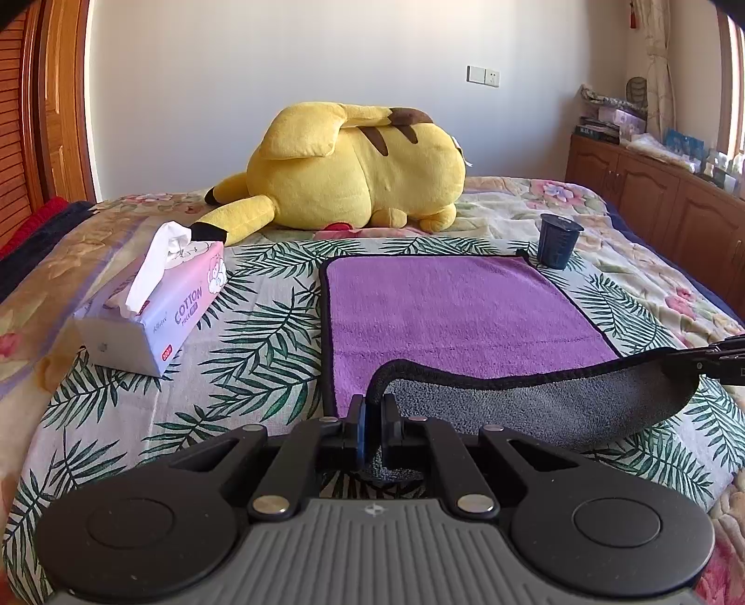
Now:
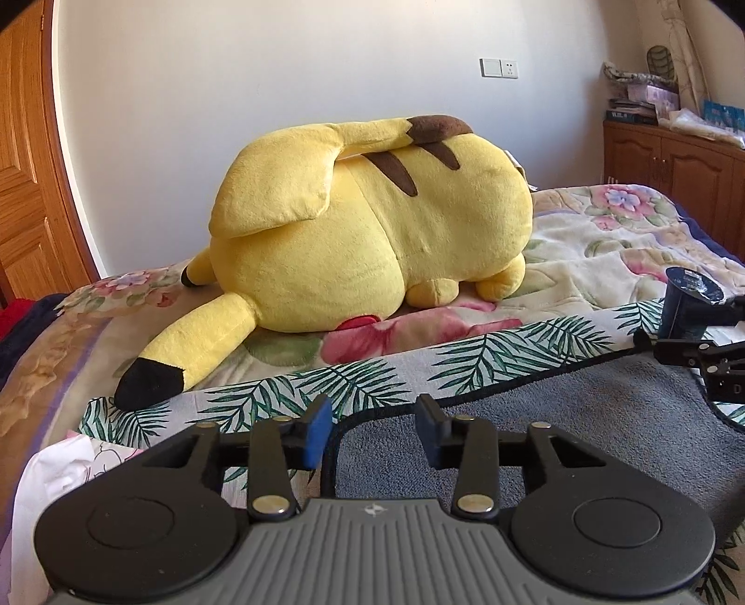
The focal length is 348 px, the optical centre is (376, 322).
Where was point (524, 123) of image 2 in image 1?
[496, 126]
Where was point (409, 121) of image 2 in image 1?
[390, 110]
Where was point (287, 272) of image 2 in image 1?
[301, 186]
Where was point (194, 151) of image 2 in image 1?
[206, 107]
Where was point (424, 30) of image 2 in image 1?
[424, 34]
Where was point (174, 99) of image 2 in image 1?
[197, 59]
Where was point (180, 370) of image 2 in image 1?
[225, 231]
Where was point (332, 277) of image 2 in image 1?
[328, 193]
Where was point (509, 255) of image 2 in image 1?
[442, 202]
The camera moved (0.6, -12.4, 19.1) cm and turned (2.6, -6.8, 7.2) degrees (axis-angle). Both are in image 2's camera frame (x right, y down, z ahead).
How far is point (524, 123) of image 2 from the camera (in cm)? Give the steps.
In image 1: (496, 126)
Lens distortion: too large to triangulate
Estimated depth ≈ 119.5 cm
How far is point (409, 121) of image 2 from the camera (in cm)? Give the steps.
In image 1: (390, 110)
Lens distortion: too large to triangulate
Estimated depth ≈ 33.5 cm
